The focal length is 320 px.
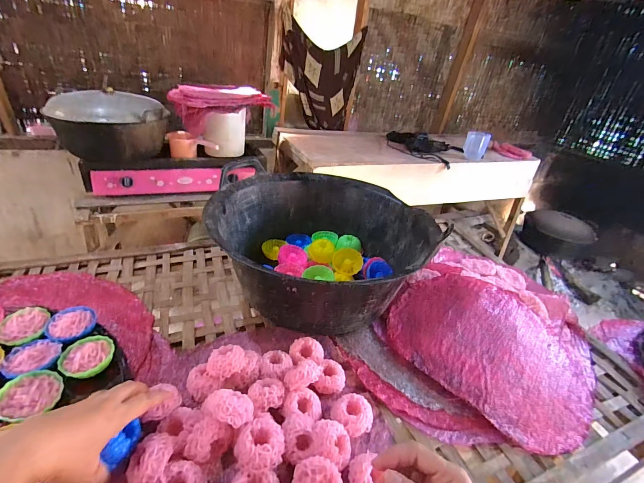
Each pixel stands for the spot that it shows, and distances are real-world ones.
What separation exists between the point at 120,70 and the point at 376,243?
5.706 feet

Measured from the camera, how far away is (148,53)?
168.0 cm

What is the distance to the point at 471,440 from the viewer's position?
1.411 feet

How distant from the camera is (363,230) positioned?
0.770m

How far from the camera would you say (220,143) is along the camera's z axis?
158.3 centimetres

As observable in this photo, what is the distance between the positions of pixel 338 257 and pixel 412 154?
1.377 metres

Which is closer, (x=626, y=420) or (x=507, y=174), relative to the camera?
(x=626, y=420)

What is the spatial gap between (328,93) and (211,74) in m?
0.703

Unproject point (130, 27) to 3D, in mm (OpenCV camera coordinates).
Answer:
(-941, -1051, 1583)

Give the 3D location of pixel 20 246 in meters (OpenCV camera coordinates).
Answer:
(-1.762, 0.030, 1.880)

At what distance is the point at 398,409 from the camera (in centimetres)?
45.0

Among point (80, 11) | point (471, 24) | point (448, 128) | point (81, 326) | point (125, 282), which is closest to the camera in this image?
point (81, 326)

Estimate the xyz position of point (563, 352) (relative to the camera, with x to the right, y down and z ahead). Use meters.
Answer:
(0.451, 0.207, 0.602)

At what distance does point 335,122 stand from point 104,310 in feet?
6.193

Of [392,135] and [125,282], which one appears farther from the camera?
[392,135]

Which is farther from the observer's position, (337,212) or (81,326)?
(337,212)

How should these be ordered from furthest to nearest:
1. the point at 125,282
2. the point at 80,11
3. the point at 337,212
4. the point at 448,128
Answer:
the point at 448,128 → the point at 80,11 → the point at 337,212 → the point at 125,282

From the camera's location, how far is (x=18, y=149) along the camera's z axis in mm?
1626

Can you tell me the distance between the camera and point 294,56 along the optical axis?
185.0 centimetres

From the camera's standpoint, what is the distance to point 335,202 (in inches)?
30.61

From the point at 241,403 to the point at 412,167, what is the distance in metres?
1.659

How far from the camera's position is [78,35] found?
1520 mm

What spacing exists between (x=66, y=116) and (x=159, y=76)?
639 mm
